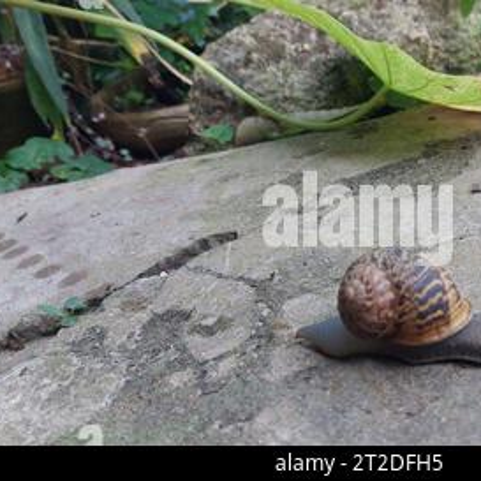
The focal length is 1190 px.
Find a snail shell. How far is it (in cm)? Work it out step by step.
Pixel: (400, 300)
Endpoints: (340, 286), (471, 314)
Span in the image = sqrt((471 - 340)^2 + (314 - 286)^2) = 134 px
Real span ≈ 3.1 cm
Depth = focal length * real span / span in the image = 1190 * 3.1 / 134 = 27.5 cm
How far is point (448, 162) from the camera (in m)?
0.38
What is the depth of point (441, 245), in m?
0.33
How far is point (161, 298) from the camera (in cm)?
32.6
